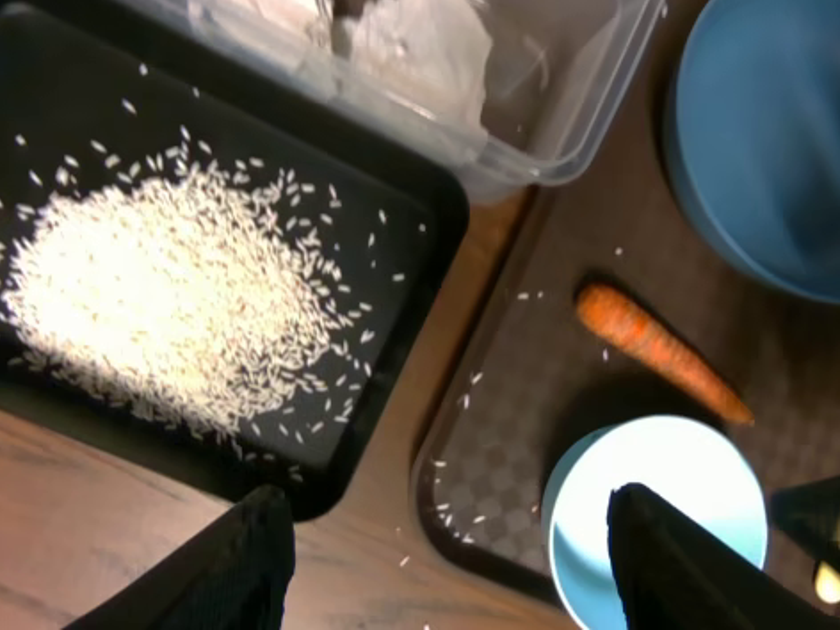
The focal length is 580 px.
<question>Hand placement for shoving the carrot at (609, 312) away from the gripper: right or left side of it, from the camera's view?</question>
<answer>left</answer>
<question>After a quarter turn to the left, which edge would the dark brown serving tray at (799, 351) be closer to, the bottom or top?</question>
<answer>top</answer>
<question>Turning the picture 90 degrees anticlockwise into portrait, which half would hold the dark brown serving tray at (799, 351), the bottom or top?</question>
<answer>top</answer>
